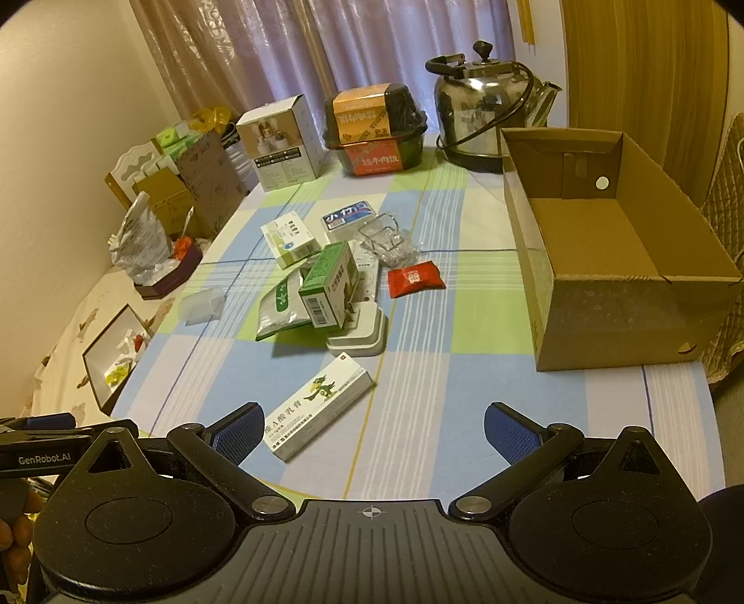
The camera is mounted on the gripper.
Would pulling the steel kettle to the left bring it closer to the centre of the photo?
yes
If the steel kettle and the white charger swapped places, which way would the white charger have to move across the image, right or left?
right
I want a half-size crop that excludes the part of the open cardboard box near (619, 251). Which half do I discard, right or left?
right
